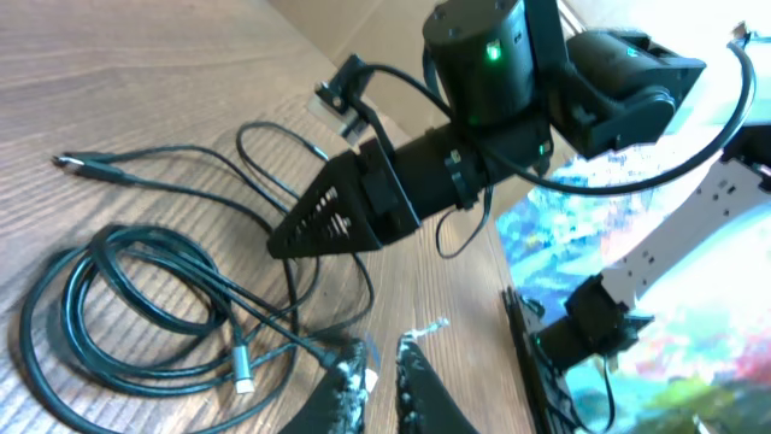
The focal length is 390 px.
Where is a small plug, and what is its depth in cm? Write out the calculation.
Location: (242, 371)
Edges: (238, 346), (245, 391)
Size in the image = sqrt((245 - 238)^2 + (391 - 346)^2) = 46 px
Real size: about 2.7 cm
Depth = focal length * real size / size in the image = 390 * 2.7 / 46 = 22.9 cm
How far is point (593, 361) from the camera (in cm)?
49.3
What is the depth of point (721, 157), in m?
0.397
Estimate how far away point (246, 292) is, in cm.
28.4
